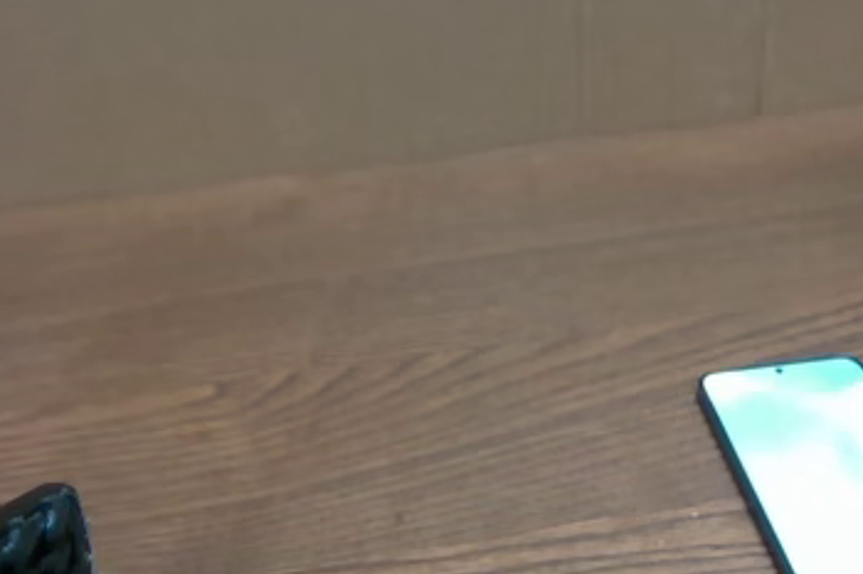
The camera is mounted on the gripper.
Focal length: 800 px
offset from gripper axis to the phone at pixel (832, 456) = right: 13.8 cm, down: 14.0 cm
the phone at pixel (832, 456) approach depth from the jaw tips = 17.4 cm
